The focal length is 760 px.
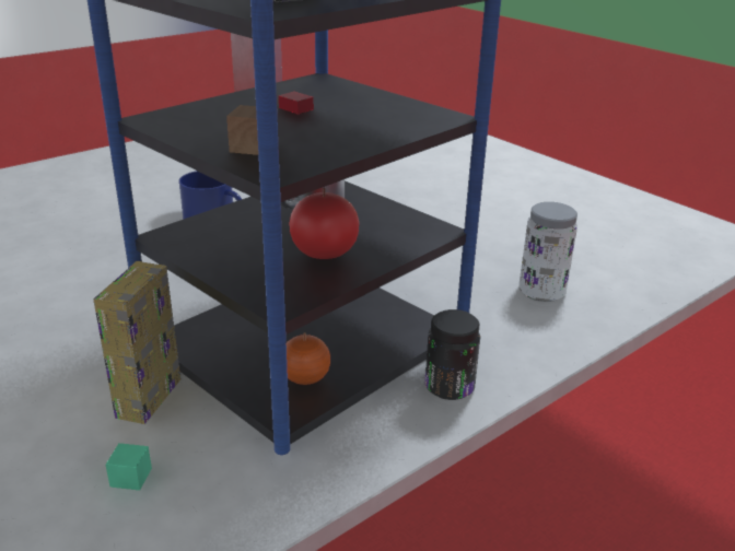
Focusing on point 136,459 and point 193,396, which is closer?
point 136,459

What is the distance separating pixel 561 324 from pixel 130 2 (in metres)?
0.706

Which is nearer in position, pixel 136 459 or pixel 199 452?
pixel 136 459

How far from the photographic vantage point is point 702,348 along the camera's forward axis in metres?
2.131

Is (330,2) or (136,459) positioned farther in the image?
(136,459)

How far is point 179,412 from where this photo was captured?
2.999 ft

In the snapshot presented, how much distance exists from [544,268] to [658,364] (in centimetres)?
110.6

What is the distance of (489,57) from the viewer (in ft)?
2.838

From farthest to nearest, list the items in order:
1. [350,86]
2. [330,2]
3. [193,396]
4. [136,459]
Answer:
[350,86] → [193,396] → [136,459] → [330,2]

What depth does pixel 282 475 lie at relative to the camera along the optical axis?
2.713 feet

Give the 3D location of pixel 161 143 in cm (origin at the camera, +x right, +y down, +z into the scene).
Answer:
(-22.1, -14.1, 81.9)

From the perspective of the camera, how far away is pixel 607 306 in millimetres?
1146

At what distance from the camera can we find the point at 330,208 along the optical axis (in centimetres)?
86.9

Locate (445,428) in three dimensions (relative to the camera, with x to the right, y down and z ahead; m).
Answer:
(0.092, 0.180, 0.899)

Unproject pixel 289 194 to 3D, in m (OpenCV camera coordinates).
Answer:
(-0.074, -0.077, 0.725)

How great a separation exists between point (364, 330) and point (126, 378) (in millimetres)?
328

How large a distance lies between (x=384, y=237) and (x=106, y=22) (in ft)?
1.318

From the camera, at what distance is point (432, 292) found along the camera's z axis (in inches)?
46.14

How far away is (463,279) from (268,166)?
40.3cm

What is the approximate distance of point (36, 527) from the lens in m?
0.758

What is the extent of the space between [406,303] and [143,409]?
406 mm

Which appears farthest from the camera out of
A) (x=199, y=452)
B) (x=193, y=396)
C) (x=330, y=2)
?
(x=193, y=396)

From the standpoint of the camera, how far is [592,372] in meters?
1.030
